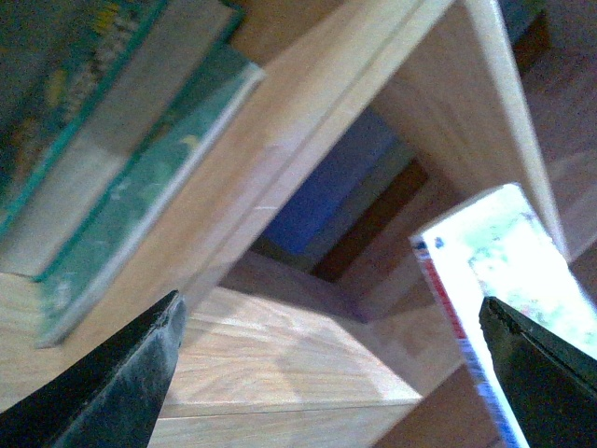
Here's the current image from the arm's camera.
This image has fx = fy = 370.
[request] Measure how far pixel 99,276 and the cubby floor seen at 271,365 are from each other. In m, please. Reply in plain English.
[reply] Between pixel 99,276 and the cubby floor seen at 271,365, the distance is 0.232 m.
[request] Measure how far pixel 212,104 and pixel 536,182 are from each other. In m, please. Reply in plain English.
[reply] Between pixel 212,104 and pixel 536,182, the distance is 0.306 m.
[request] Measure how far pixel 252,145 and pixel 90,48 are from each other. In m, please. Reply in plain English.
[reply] Between pixel 252,145 and pixel 90,48, the distance is 0.189 m.
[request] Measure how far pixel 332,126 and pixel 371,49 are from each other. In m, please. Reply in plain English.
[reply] Between pixel 332,126 and pixel 371,49, the distance is 0.041 m.
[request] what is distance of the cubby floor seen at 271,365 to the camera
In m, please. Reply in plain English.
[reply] Along the camera's viewing axis, the cubby floor seen at 271,365 is 0.415 m out.
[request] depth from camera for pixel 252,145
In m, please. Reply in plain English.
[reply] The estimated depth of pixel 252,145 from the camera is 0.200 m.
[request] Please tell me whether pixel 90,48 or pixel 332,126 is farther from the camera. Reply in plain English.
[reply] Of pixel 90,48 and pixel 332,126, the one sitting further away is pixel 90,48.
